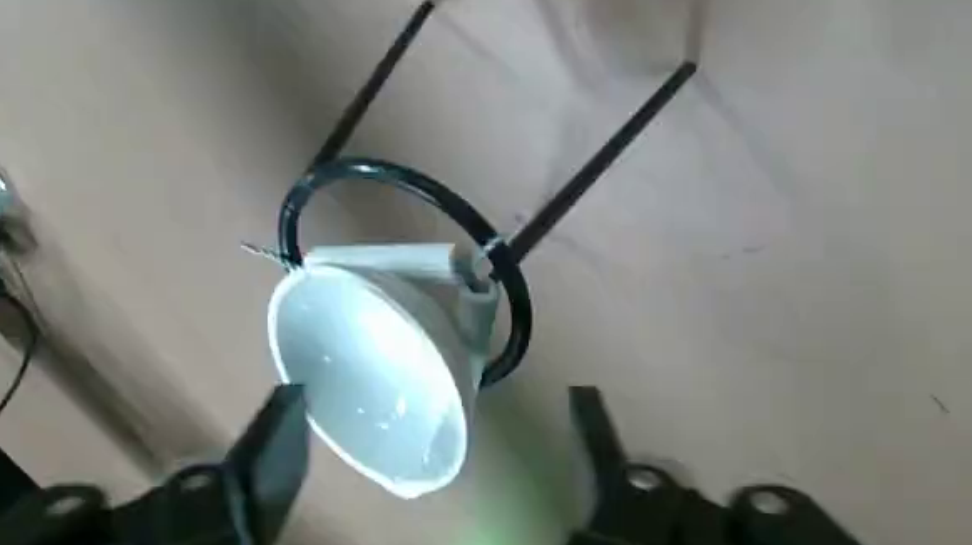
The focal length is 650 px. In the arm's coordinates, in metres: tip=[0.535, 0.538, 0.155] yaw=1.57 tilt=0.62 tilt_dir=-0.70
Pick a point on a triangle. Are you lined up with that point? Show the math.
Triangle: at (388, 258)
Spot straight below the gripper: (452, 391)
Offset right in the picture ≈ -0.023 m
Offset up in the picture ≈ 0.025 m
Picture right, in the arm's axes = (cos(yaw), sin(yaw)) = (cos(1.57), sin(1.57)) = (0.001, 1.000)
Picture up, in the arm's axes = (-sin(yaw), cos(yaw)) = (-1.000, 0.001)
Move = offset right × picture right + offset up × picture up = -0.023 × (0.001, 1.000) + 0.025 × (-1.000, 0.001) = (-0.025, -0.023) m
New position = tip + move = (0.535, 0.538) + (-0.025, -0.023) = (0.510, 0.515) m
Distance to move = √((-0.025)² + (-0.023)²) = 0.034 m
Lined up (within 0.02 m)? 0.034 ≥ 0.02, so no
